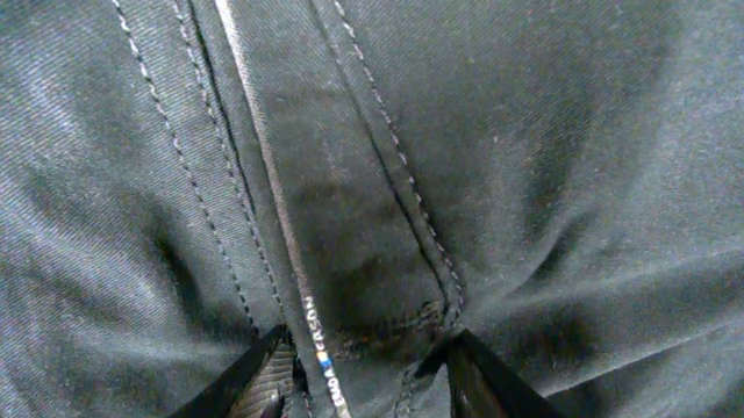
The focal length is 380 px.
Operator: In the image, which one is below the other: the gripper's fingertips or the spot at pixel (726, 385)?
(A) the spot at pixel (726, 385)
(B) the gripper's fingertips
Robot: (A) the spot at pixel (726, 385)
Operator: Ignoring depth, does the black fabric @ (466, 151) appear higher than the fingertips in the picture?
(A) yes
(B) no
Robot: (A) yes
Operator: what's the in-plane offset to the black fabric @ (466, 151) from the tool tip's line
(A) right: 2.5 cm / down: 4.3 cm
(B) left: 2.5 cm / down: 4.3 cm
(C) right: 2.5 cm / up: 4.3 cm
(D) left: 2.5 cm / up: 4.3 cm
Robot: (C) right: 2.5 cm / up: 4.3 cm
